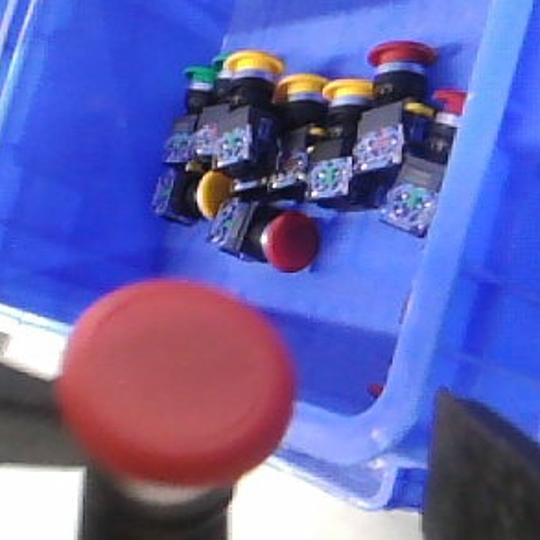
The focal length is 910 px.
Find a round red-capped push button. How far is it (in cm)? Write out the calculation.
Position in the image: (177, 375)
Edge pixels: (63, 366), (291, 399)
Size in the image = sqrt((291 - 63)^2 + (399 - 366)^2) = 230 px
Real size ≈ 3.6 cm
Depth = focal length * real size / size in the image = 910 * 3.6 / 230 = 14.2 cm
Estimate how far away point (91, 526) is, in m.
0.159
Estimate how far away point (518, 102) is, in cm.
28.1
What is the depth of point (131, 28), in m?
0.683
